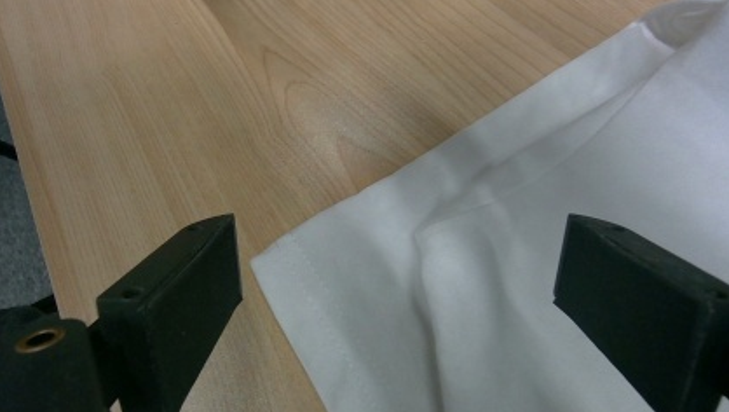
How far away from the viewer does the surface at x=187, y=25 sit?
8.3 inches
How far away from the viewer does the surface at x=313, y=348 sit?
5.1 inches
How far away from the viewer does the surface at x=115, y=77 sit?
7.7 inches
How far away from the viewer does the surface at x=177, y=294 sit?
2.7 inches
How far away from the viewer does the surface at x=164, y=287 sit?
2.6 inches
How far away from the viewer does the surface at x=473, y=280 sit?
5.3 inches
